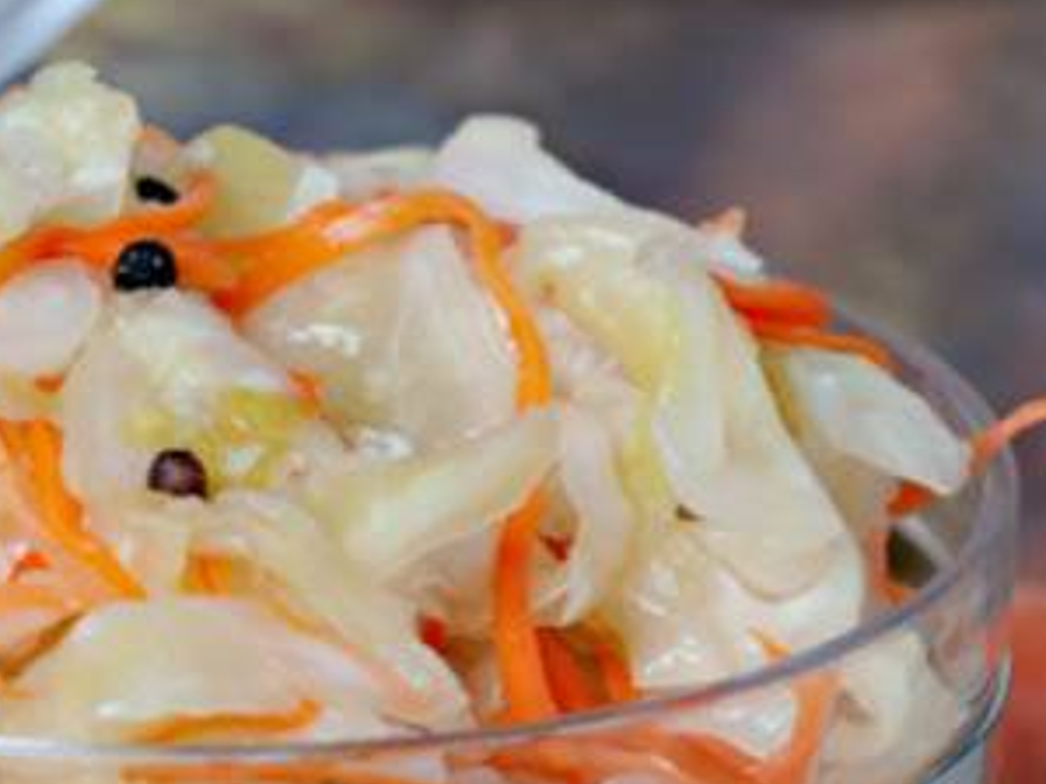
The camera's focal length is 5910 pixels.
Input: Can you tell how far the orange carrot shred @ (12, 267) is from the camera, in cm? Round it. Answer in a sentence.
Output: I'd say 34 cm.
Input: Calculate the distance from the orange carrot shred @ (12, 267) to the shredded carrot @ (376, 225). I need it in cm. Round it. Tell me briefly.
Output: roughly 2 cm
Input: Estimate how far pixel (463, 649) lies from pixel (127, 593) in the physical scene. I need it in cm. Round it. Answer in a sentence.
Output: The distance is about 2 cm.
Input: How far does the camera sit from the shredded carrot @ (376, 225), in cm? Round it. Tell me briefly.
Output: Approximately 35 cm.
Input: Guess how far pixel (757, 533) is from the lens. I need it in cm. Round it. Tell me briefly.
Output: Depth: 34 cm.
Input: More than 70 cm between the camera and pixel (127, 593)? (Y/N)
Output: N
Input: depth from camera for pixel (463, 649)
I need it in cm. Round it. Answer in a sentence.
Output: It's roughly 34 cm from the lens.
